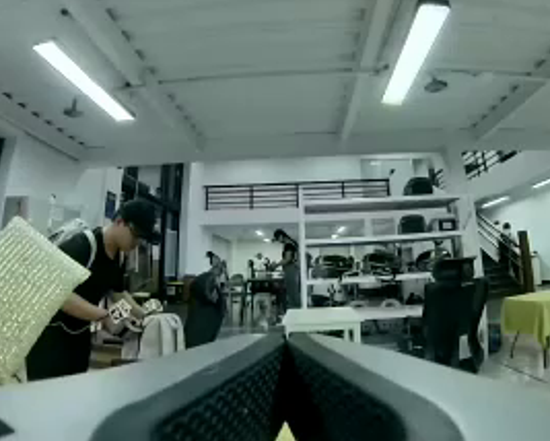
Depth reading at the cloth near column 21, row 295? No need to be exact. -> around 0.2 m
Depth reading at the surface at column 40, row 202? No need to be exact. -> around 3.3 m
Depth reading at the surface at column 295, row 27? No need to be exact. -> around 2.2 m
Depth reading at the surface at column 176, row 116? No need to be exact. -> around 3.4 m
